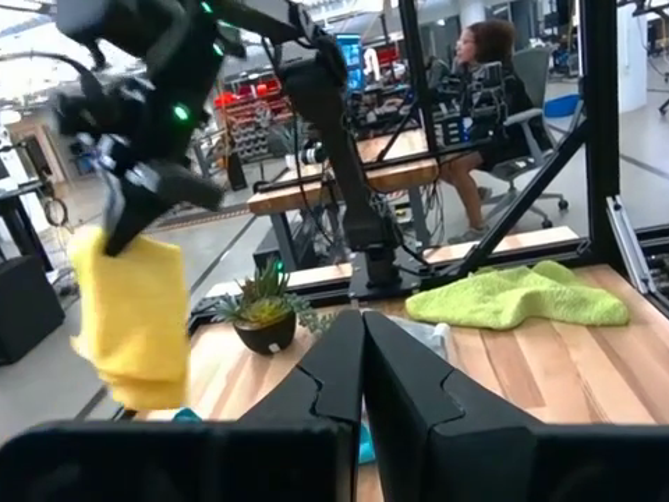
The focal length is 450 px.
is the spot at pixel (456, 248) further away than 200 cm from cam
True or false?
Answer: false
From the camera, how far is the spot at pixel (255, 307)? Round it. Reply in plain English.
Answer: The depth of the spot at pixel (255, 307) is 73 cm.
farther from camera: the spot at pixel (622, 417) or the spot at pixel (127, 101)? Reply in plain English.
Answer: Ranking the spot at pixel (622, 417) and the spot at pixel (127, 101) by depth, the farther comes out as the spot at pixel (622, 417).
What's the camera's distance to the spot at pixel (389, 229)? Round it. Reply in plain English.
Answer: The distance from the camera to the spot at pixel (389, 229) is 80 cm.
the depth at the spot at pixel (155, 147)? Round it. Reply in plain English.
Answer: The spot at pixel (155, 147) has a depth from the camera of 35 cm.
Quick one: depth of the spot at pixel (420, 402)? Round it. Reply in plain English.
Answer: In camera coordinates, the spot at pixel (420, 402) has a depth of 6 cm.
